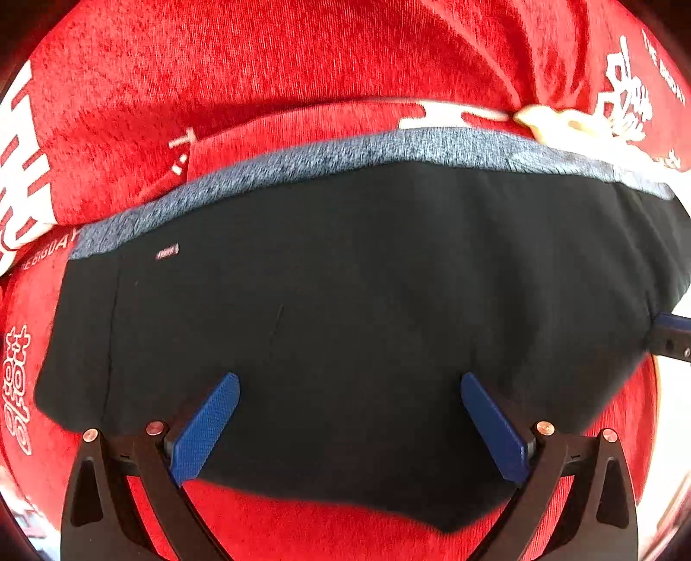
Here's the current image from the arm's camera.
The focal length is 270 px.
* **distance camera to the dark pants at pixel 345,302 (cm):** 11.7
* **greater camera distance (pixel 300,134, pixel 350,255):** pixel 300,134
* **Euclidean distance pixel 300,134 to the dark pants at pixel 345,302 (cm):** 14.8
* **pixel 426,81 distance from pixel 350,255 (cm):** 18.0
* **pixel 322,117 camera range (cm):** 18.0
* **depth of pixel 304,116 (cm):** 18.0
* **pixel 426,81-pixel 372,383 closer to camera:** pixel 372,383
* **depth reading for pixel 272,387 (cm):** 10.7
